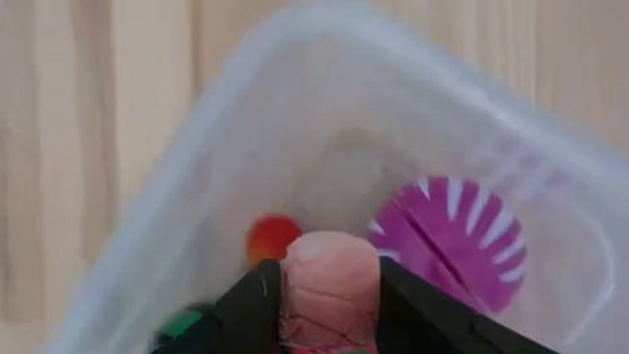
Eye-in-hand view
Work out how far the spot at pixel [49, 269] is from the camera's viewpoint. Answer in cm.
19.9 centimeters

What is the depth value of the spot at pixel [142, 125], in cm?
19.1 centimeters

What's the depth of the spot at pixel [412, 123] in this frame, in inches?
6.7 inches

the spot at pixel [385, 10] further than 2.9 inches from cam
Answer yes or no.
yes

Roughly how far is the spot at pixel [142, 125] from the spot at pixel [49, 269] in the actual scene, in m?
0.086 meters

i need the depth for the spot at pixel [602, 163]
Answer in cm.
15.8 centimeters

